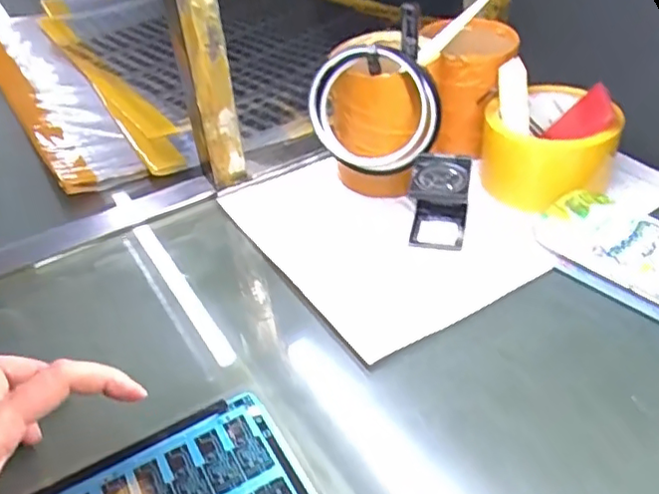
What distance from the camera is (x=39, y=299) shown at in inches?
17.65

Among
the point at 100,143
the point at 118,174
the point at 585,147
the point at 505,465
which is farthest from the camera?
the point at 100,143

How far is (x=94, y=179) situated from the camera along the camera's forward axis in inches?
21.07

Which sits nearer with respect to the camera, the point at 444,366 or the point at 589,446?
the point at 589,446

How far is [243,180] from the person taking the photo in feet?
1.681

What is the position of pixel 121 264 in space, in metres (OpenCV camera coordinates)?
(-0.153, 0.013, 0.453)

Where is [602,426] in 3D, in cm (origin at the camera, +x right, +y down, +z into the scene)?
(13.8, 9.1, 31.0)

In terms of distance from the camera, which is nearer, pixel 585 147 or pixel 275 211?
pixel 585 147

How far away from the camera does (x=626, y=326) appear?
355 millimetres

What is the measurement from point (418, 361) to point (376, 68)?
0.640 feet

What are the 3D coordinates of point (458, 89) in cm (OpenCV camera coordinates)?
(9.7, -11.9, 46.3)

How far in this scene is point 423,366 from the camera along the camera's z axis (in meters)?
0.348

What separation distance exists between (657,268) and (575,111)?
0.492 feet

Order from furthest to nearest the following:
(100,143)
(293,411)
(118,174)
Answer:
(100,143) > (118,174) > (293,411)

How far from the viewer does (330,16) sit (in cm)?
69.4

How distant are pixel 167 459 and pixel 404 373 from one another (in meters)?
0.135

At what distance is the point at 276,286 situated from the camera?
0.587 meters

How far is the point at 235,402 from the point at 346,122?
0.232 meters

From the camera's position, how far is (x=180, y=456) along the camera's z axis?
315 millimetres

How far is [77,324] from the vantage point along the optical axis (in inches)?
18.68

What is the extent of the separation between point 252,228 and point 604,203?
0.920ft

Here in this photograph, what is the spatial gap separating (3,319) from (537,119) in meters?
0.427

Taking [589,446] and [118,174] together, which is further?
[118,174]
